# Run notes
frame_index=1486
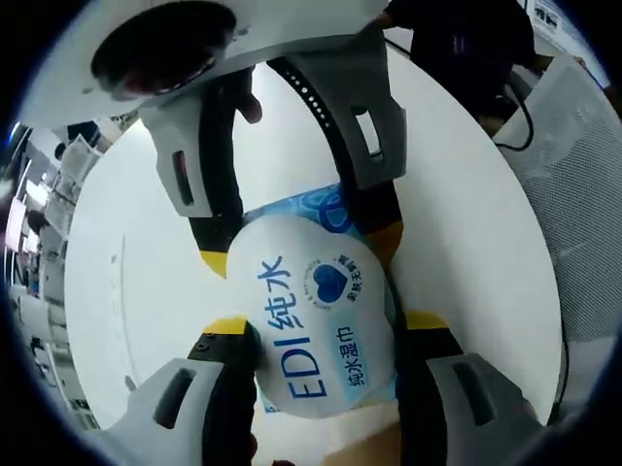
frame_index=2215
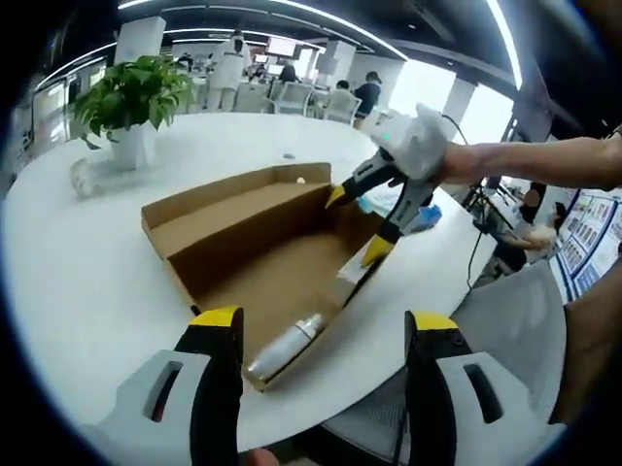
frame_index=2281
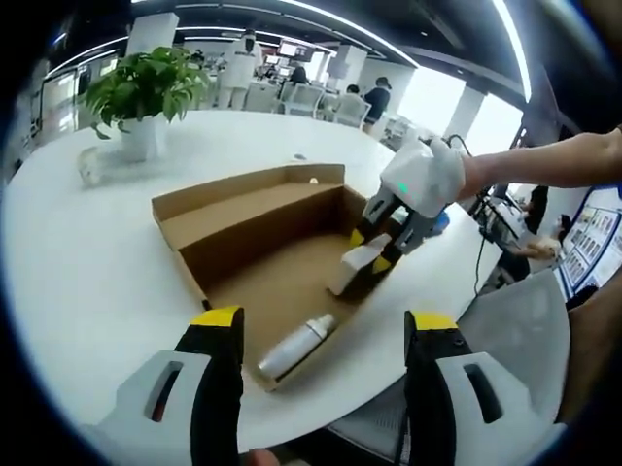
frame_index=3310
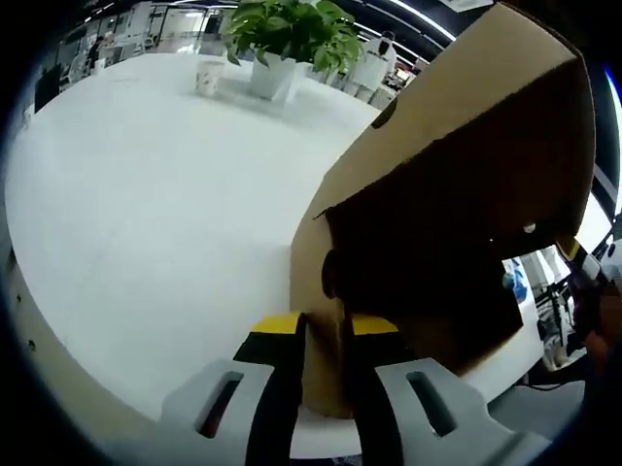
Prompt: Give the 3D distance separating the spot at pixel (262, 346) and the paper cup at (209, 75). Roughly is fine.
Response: Approx. 0.52 m

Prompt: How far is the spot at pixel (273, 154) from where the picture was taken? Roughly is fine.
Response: Approx. 0.30 m

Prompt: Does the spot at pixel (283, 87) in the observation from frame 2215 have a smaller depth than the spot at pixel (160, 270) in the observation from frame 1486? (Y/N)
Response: N

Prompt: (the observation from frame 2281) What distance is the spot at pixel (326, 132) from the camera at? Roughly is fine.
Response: Approx. 0.95 m

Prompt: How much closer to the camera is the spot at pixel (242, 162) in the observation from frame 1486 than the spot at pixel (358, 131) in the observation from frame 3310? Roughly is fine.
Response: 0.31 m

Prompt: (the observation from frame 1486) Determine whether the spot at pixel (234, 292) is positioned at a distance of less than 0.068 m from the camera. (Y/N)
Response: N

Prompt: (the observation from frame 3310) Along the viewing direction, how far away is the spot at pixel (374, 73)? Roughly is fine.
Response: Approx. 2.03 m

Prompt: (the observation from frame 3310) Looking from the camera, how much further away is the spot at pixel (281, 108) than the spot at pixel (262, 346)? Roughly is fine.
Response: Approx. 0.37 m

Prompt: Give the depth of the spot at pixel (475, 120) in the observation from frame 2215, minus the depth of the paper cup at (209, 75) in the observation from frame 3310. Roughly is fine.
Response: 3.07 m

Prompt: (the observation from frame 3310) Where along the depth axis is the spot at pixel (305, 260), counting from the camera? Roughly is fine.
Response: Approx. 0.15 m

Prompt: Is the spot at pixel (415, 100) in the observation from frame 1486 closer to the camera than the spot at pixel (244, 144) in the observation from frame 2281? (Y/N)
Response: Y

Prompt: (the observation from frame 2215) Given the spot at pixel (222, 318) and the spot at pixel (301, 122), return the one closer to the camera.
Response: The spot at pixel (222, 318)

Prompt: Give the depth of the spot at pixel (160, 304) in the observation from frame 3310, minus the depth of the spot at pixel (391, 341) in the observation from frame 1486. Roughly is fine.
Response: 0.05 m

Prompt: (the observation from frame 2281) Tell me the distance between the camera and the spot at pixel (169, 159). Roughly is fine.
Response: Approx. 0.41 m

